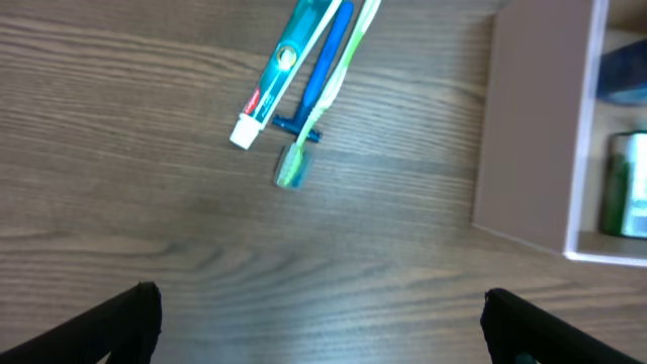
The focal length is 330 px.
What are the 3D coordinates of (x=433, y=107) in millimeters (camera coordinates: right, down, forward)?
(92, -64, 278)

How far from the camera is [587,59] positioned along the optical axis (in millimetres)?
182

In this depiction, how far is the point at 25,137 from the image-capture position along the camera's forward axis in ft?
0.827

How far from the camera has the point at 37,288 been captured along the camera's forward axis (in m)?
0.258

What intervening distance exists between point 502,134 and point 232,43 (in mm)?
225

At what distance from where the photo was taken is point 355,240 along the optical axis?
0.278 m

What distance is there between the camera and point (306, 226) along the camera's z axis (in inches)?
10.79

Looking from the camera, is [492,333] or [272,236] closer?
[492,333]

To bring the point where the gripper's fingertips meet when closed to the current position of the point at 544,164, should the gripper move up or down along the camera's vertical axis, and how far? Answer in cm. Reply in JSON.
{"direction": "up", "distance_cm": 4.6}

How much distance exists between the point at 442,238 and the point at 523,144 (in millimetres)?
101

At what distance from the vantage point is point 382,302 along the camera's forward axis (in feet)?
0.929

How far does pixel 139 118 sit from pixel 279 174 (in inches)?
4.69

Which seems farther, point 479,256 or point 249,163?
point 479,256

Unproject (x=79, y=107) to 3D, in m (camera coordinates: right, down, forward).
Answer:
(-0.192, -0.059, 0.254)

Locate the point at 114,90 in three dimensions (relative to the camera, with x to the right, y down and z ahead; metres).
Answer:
(-0.165, -0.073, 0.256)

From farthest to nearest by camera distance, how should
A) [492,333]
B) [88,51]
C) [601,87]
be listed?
[601,87], [88,51], [492,333]

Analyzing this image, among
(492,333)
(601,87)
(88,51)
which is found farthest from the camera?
(601,87)

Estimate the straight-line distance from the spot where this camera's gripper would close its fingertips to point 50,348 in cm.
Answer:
6.1

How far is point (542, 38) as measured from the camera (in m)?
0.221

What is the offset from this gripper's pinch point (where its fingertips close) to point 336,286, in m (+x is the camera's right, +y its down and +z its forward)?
(0.011, 0.054, 0.184)

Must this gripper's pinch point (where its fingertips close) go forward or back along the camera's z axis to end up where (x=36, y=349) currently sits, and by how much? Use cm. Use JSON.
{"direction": "back", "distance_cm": 3.7}

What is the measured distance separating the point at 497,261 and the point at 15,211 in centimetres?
40.0

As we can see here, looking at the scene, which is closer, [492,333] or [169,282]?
[492,333]

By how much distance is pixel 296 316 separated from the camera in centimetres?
27.7

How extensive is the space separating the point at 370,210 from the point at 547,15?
186mm

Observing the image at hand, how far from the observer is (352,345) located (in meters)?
0.283

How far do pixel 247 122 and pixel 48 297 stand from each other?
0.213 meters
